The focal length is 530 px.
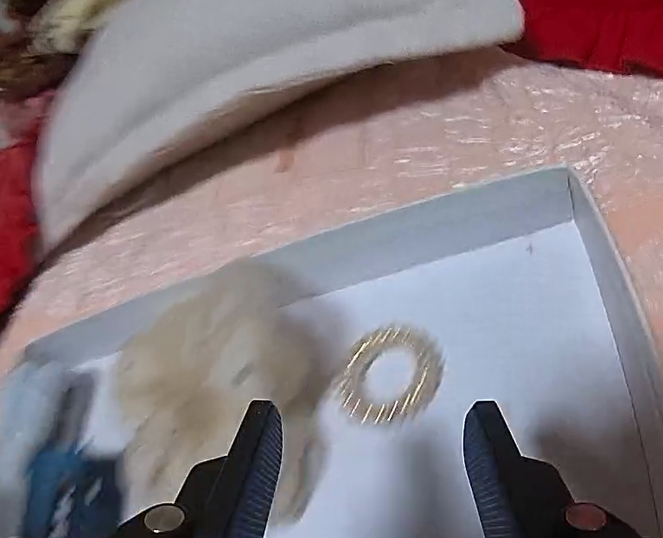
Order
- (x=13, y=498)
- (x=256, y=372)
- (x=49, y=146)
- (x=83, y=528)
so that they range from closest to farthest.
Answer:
1. (x=256, y=372)
2. (x=83, y=528)
3. (x=13, y=498)
4. (x=49, y=146)

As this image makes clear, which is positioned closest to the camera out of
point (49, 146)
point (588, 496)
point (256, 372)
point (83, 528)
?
point (588, 496)

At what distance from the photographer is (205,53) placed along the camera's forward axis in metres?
0.30

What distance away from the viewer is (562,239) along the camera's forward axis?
0.672ft

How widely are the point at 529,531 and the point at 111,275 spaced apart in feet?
1.13

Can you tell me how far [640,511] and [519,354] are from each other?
7.4 centimetres

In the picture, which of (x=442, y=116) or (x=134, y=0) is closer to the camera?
(x=442, y=116)

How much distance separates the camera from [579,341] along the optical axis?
178mm

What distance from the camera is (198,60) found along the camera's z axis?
0.996 ft

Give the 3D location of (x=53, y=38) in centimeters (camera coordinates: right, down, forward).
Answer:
(-45.4, -37.2, 72.0)

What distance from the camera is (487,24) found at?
0.24 meters

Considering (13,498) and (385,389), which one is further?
(13,498)

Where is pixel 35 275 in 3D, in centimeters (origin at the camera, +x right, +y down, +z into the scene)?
(-24.7, 0.4, 39.6)

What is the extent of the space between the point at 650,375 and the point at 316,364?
0.448 ft

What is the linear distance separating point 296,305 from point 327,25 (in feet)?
0.50

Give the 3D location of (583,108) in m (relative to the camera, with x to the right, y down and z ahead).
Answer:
(0.123, -0.080, 0.234)

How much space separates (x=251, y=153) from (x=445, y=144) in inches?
5.72

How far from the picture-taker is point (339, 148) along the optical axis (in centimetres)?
31.3

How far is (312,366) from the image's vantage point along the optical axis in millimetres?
229

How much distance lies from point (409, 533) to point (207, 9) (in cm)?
31.3

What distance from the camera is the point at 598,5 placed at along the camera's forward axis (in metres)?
0.25

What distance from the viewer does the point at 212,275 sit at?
237 millimetres

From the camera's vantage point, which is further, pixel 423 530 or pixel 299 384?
pixel 299 384
